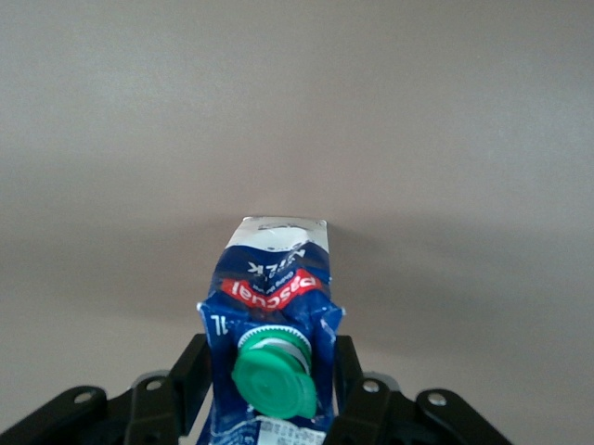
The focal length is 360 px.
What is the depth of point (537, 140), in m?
0.304
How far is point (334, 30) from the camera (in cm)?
28.9
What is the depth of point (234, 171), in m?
0.315
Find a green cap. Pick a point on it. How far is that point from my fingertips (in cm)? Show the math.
Where the fingertips would meet: pixel (275, 354), depth ≈ 16.4 cm
Green cap: pixel (273, 365), depth ≈ 12.9 cm
Forward = object depth - fingertip depth = 12.9 - 16.4 = -3.5 cm
Right of the fingertips ≈ 0.1 cm
Down from the fingertips ≈ -0.8 cm
Distance = √(forward² + right² + down²) = √((-3.5)² + 0.1² + (-0.8)²) = 3.6 cm
